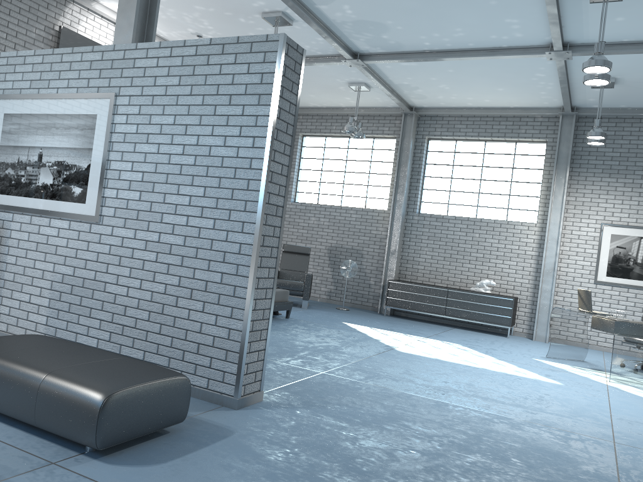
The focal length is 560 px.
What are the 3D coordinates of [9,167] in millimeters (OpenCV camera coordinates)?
(-2698, -637, 4809)

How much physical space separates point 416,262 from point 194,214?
24.0ft

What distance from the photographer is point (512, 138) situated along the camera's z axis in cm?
1005

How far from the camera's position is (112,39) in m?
7.96

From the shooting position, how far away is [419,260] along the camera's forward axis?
35.0ft

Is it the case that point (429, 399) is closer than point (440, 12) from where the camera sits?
Yes

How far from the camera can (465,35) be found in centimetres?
701

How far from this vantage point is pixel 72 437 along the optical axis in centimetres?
264

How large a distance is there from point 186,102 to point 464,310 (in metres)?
7.01

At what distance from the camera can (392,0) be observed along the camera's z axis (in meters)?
6.30

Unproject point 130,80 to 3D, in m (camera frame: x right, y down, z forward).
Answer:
(-1.46, -1.23, 4.26)

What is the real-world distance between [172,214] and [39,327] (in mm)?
1607

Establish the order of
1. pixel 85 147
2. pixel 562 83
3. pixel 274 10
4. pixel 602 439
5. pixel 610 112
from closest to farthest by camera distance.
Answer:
1. pixel 602 439
2. pixel 85 147
3. pixel 274 10
4. pixel 562 83
5. pixel 610 112

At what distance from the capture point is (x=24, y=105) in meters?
4.77

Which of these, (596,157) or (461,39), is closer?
(461,39)

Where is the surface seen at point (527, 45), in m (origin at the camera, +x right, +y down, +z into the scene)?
(2.62, -2.49, 7.08)

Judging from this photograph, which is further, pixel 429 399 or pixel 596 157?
pixel 596 157

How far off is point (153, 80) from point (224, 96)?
686 mm

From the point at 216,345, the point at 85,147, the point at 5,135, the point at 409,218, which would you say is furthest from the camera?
the point at 409,218

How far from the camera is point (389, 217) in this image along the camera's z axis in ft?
36.0

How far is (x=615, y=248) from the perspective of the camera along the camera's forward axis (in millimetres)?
9198

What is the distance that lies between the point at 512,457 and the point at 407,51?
19.5 ft

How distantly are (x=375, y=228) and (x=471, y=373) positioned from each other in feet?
18.0
